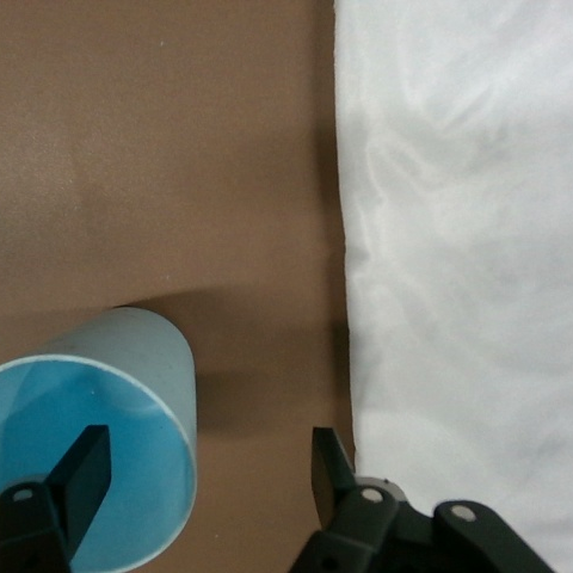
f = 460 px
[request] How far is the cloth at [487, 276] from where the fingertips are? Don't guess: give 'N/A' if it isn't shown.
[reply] The gap is 13.8 centimeters.
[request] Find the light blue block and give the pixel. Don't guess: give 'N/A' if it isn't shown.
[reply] N/A
